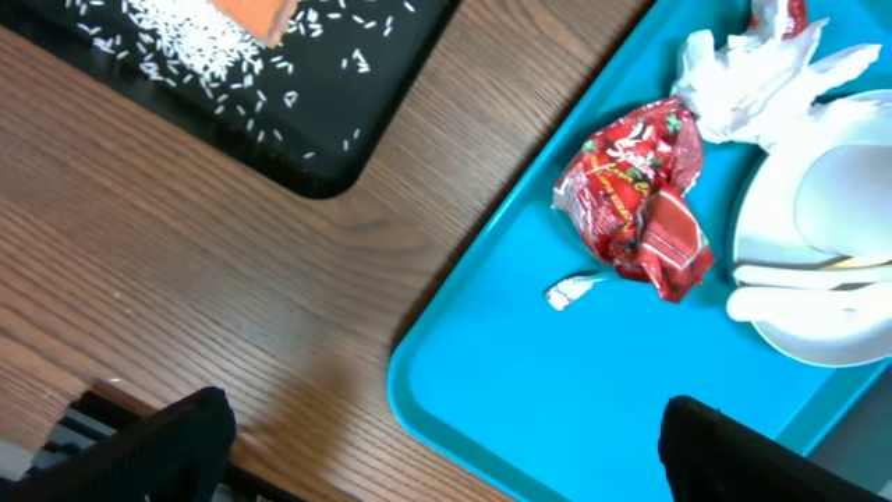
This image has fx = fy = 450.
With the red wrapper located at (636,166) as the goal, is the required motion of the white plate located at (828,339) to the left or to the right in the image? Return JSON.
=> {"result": "left"}
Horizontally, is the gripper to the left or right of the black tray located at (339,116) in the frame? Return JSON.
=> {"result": "right"}
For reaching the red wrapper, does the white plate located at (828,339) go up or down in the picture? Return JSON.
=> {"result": "up"}
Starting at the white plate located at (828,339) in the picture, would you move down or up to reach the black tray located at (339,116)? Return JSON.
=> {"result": "up"}
